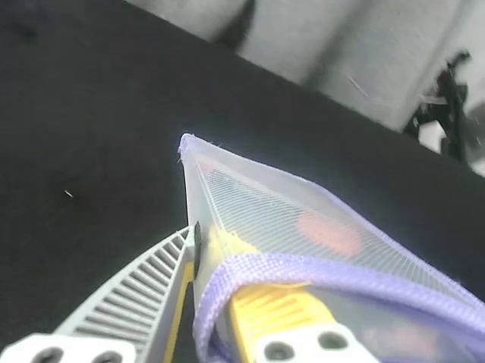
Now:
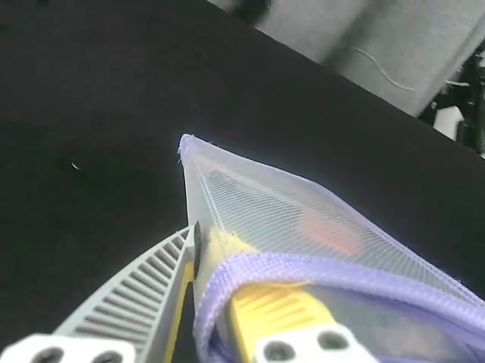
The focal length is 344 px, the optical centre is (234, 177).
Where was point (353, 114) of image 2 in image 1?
[330, 126]
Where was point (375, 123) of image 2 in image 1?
[351, 134]
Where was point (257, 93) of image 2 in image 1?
[237, 110]
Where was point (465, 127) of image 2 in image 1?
[449, 142]
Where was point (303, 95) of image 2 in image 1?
[281, 110]
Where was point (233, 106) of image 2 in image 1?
[214, 122]
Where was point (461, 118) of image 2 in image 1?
[444, 133]
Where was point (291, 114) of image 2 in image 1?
[270, 128]
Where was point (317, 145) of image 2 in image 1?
[297, 156]
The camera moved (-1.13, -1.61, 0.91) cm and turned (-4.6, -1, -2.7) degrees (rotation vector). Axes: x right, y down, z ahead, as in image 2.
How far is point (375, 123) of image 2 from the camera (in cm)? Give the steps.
In image 1: (351, 134)
Lens distortion: small
Corrected for the turn = (351, 134) rotated by (4.6, 1, 2.7) degrees = (362, 111)
Shift in x = 362 - 375 = -13 px
Pixels from centre = 362 - 234 = 128 px
Depth = (focal length · move right - pixels from centre · move ahead) / shift = (344 · (-1.13) - 128 · 0.91) / (-13) = (-388.72 - 116.48) / (-13) = -505.2 / (-13) = 38.9 cm
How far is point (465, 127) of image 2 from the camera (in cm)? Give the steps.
In image 1: (449, 142)
Lens distortion: small
Corrected for the turn = (449, 142) rotated by (4.6, 1, 2.7) degrees = (462, 124)
Shift in x = 462 - 465 = -3 px, too small to triangulate
Depth by eye ≈ 107.1 cm
